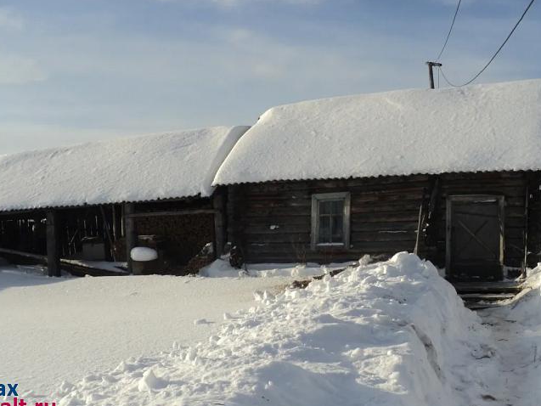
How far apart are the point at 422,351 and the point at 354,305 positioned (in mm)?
1242

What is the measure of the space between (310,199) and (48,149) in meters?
11.1

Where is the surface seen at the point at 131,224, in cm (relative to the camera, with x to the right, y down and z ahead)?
(-378, 59, 1527)

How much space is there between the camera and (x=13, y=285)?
45.3 ft

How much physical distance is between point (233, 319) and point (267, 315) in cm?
102

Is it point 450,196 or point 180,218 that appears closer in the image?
point 450,196

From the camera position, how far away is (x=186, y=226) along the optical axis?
1582 cm

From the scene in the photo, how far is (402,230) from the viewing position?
12.9 meters

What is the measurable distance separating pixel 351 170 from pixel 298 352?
8.48m

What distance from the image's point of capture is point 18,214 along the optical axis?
734 inches

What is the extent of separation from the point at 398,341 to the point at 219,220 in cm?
950

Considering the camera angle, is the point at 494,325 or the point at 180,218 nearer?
the point at 494,325

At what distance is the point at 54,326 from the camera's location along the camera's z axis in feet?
26.4

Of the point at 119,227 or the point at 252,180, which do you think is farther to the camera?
the point at 119,227

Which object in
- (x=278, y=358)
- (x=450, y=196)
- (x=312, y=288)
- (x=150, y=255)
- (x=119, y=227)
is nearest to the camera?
(x=278, y=358)

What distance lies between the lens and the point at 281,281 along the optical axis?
12.3 metres

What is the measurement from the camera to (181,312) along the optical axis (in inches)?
348

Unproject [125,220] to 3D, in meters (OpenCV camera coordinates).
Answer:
(-3.95, 0.47, 15.29)

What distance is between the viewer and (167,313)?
8831mm

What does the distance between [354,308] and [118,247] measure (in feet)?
37.5

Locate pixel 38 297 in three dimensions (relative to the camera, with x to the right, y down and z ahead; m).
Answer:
(-4.82, 1.97, 11.74)

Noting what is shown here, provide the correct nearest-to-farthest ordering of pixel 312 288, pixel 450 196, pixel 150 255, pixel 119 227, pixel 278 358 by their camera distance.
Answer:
pixel 278 358
pixel 312 288
pixel 450 196
pixel 150 255
pixel 119 227

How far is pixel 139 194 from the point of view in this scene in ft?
48.9
